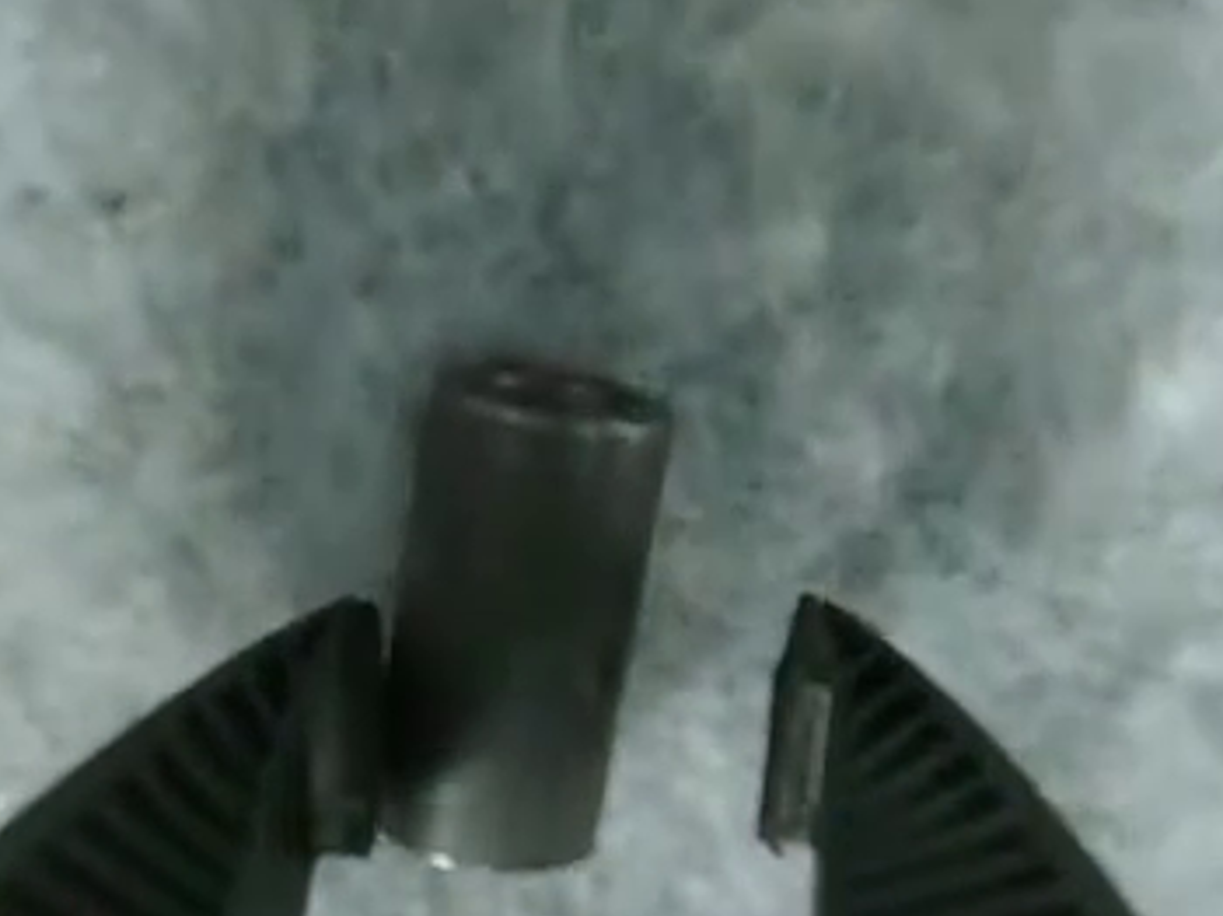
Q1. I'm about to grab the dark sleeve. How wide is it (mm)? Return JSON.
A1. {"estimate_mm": 17}

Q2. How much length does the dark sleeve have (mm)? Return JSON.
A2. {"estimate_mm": 37}

